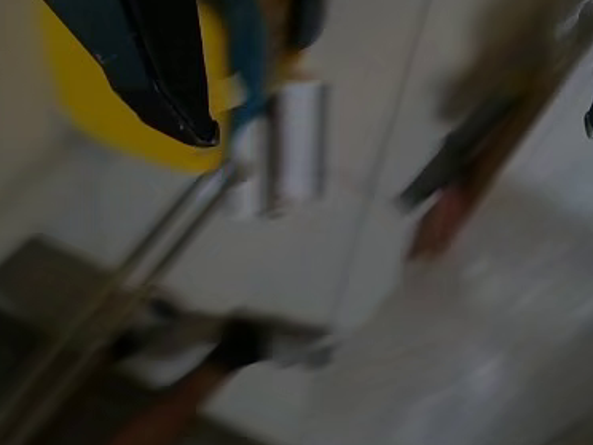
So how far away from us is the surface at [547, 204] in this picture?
about 44.0 centimeters
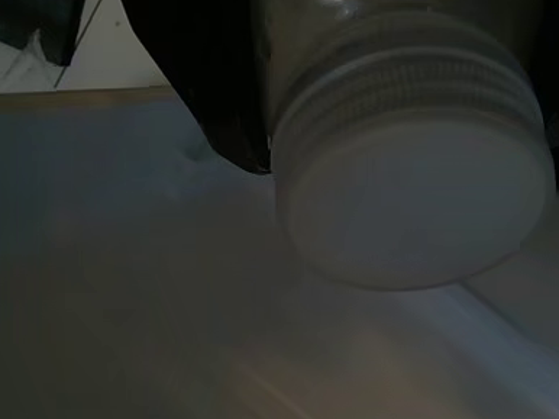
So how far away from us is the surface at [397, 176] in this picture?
about 6.2 centimeters
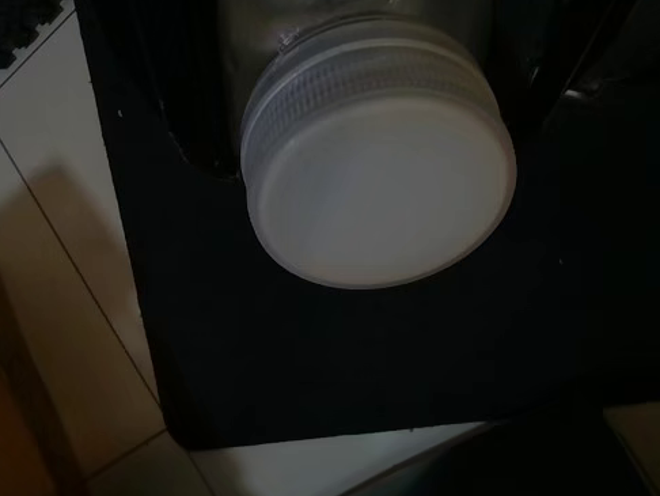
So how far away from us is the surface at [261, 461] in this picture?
about 70.2 centimeters
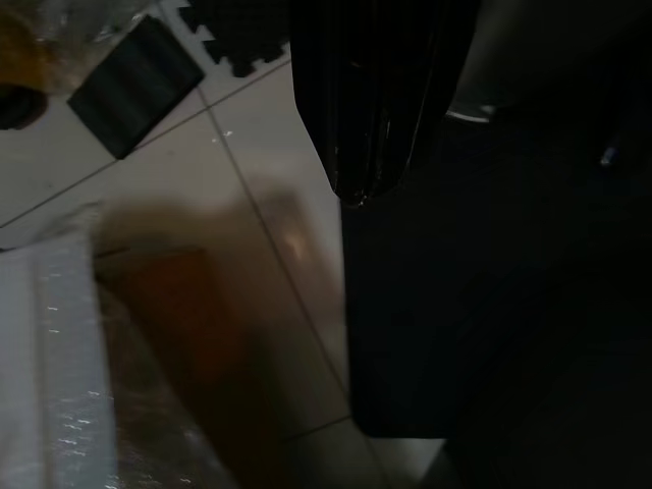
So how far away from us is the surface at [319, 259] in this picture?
about 64.1 centimeters
